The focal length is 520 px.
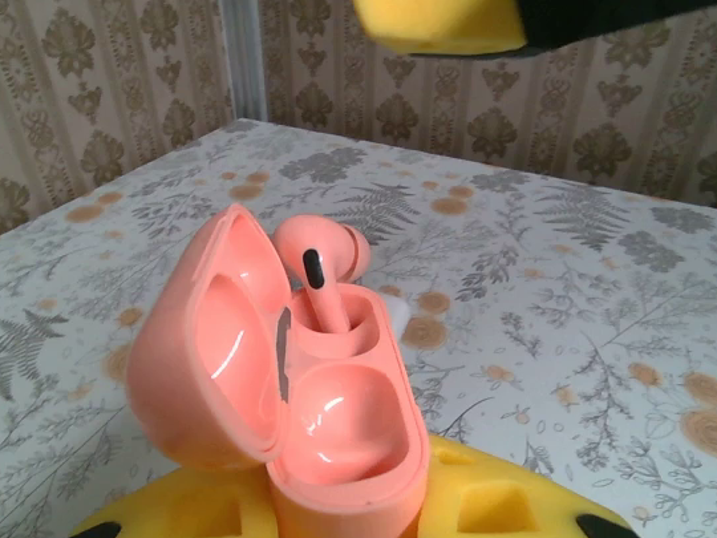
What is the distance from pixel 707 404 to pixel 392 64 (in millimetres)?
563

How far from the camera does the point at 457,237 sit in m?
0.533

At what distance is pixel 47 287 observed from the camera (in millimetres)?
456

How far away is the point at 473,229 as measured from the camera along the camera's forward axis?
54.6cm

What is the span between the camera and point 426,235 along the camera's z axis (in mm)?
536

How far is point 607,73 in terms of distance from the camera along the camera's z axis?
615mm

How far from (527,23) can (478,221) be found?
401mm

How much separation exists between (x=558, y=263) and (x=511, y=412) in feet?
0.650

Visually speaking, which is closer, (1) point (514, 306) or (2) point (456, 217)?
(1) point (514, 306)

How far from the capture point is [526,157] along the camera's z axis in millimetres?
710

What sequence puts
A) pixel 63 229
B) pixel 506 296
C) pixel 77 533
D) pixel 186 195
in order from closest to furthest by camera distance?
pixel 77 533
pixel 506 296
pixel 63 229
pixel 186 195

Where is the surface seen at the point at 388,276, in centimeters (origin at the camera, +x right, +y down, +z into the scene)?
(2.7, 0.7, 47.5)

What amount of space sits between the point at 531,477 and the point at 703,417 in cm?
34.9

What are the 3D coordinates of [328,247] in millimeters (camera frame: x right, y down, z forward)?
(-6, -4, 106)

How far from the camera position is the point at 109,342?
15.70 inches

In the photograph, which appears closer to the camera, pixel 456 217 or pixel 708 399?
pixel 708 399

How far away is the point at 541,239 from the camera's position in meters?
0.529
